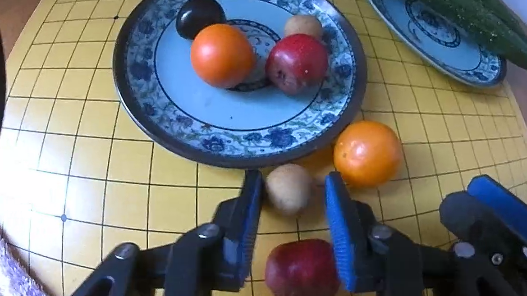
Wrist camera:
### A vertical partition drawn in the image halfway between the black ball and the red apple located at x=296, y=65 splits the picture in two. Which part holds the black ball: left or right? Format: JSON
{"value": "left"}

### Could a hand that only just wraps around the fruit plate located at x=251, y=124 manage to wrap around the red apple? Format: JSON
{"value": "yes"}

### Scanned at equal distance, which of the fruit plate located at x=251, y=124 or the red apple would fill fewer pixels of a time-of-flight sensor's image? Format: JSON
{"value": "the red apple"}

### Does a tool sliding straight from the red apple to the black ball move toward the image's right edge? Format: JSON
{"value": "no"}

